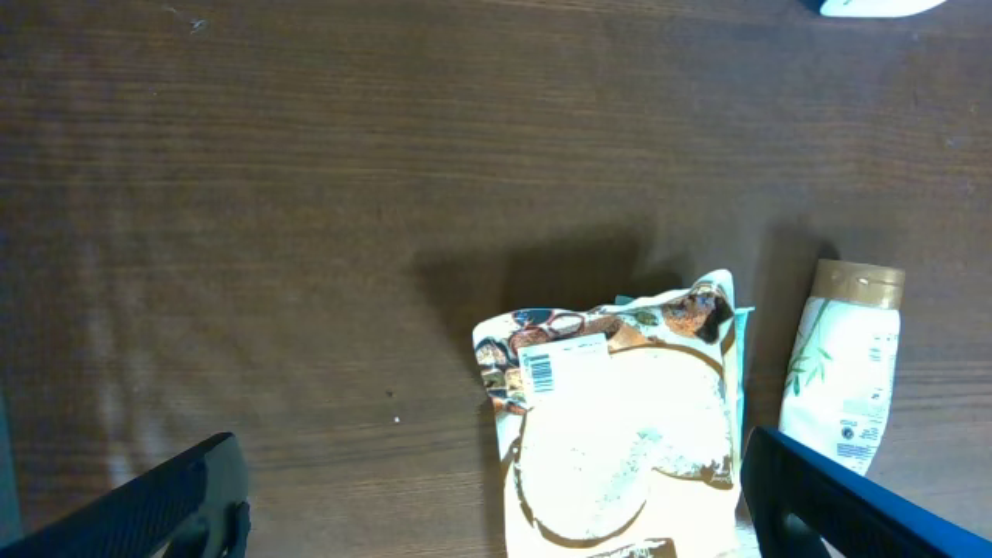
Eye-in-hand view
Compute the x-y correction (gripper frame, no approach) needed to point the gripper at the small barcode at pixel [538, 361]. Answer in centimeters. right by 2.4 centimeters, down by 8.9 centimeters
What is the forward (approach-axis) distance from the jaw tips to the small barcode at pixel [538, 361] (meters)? 0.159 meters
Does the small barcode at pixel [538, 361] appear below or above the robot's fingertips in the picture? above
